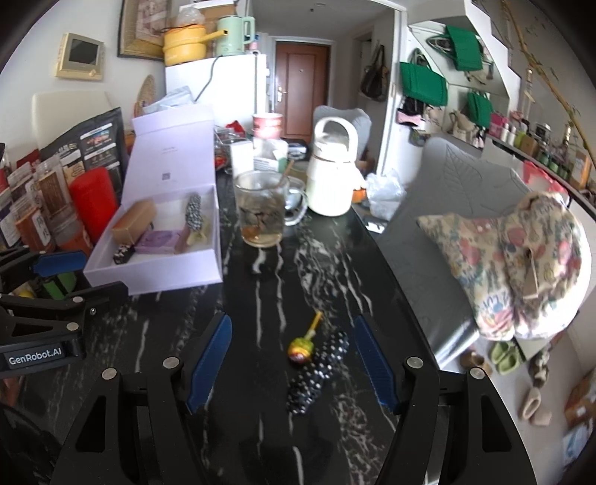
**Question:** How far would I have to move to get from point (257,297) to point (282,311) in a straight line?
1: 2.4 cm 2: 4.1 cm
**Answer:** 2

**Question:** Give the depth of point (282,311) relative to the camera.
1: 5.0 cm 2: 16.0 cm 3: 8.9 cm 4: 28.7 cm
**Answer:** 4

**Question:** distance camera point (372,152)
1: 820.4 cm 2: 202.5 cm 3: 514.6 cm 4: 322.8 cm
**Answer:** 2

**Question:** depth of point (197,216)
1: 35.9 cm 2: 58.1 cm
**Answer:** 1

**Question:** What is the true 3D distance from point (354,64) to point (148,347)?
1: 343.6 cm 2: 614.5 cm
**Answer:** 1

